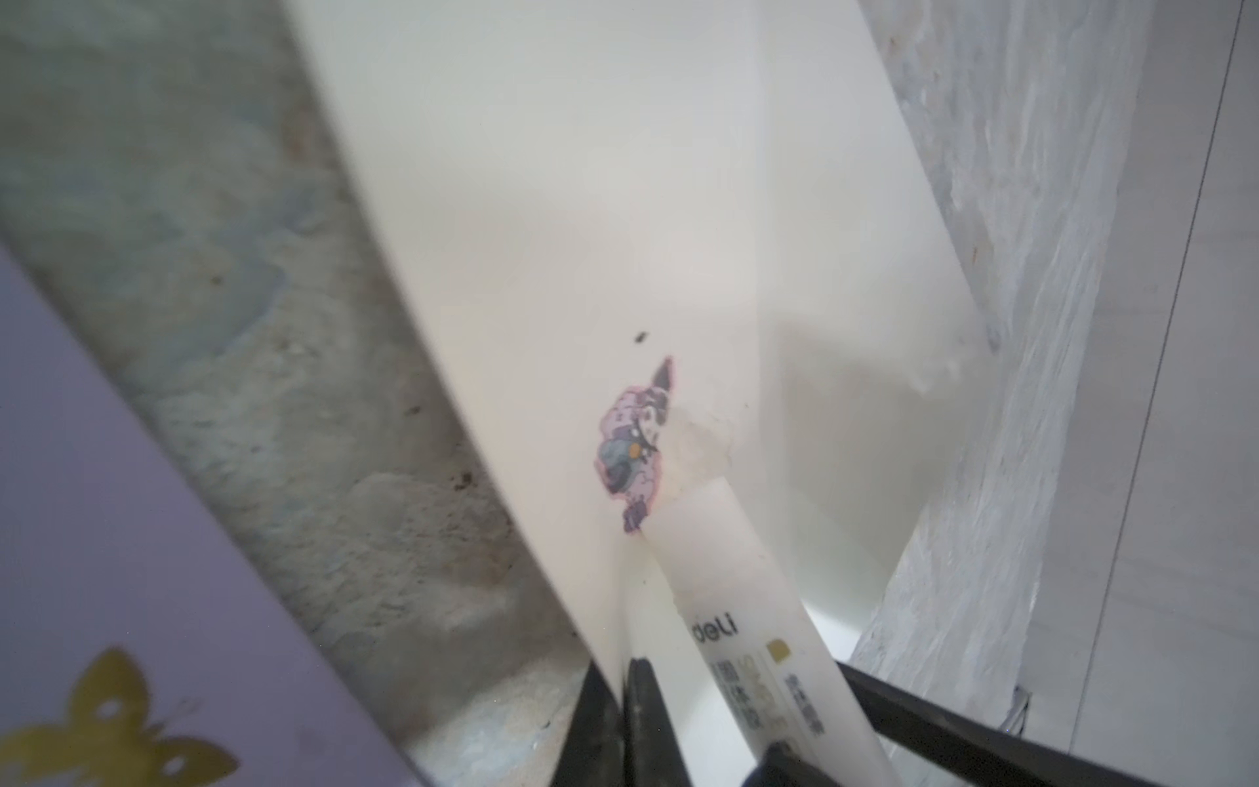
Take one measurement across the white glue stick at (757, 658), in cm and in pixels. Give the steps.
Real size ≈ 2.3 cm
Edge pixels: (716, 681), (814, 627)
Apparent size = √((814 − 716)² + (681 − 627)²) = 112 px
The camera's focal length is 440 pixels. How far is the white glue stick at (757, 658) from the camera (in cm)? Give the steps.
Distance from the camera = focal length × real size / apparent size = 440 × 2.3 / 112 = 9.0 cm
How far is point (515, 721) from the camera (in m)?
0.100
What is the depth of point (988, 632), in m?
0.374
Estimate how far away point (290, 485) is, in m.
0.069
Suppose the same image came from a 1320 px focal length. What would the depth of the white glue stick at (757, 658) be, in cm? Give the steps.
Distance from the camera = focal length × real size / apparent size = 1320 × 2.3 / 112 = 27.1 cm
